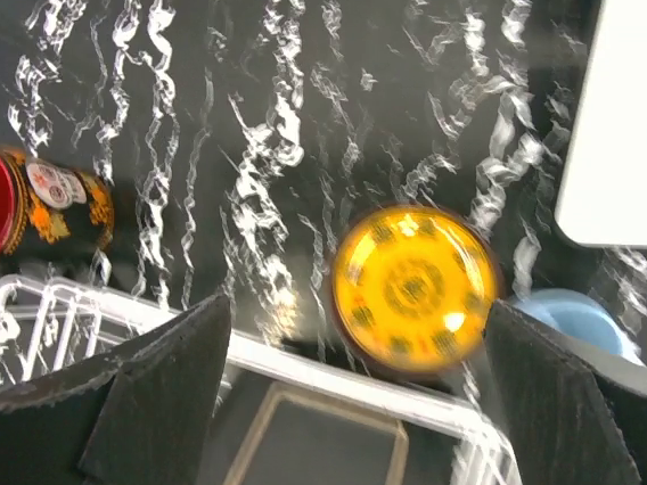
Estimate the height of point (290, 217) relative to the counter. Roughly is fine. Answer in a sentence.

It's 0 mm up.

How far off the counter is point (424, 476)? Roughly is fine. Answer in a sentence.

It's 84 mm up.

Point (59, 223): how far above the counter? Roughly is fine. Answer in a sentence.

It's 68 mm up.

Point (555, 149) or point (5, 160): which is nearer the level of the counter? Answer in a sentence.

It's point (555, 149).

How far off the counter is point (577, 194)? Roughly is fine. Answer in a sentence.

Its height is 57 mm.

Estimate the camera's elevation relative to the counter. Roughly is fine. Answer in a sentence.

It's 405 mm up.

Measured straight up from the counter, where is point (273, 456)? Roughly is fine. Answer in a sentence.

It's 107 mm up.

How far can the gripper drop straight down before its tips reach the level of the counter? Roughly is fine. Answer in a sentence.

The tips are 257 mm up.

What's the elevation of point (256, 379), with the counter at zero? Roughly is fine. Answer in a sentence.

Its height is 54 mm.

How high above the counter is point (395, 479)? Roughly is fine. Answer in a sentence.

Its height is 99 mm.

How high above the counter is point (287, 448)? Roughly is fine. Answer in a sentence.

Its height is 101 mm.

